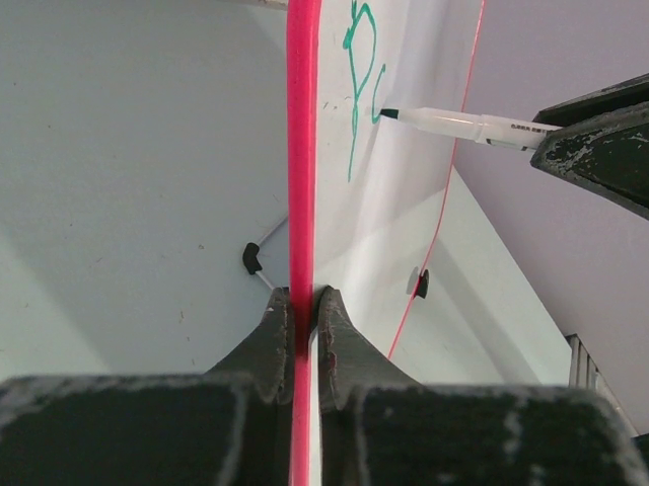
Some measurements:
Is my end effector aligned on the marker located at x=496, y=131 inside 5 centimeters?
Nope.
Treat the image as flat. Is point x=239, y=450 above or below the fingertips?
Below.
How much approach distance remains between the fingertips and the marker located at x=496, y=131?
5.1 centimeters.
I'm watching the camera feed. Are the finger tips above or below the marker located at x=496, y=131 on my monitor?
Below.
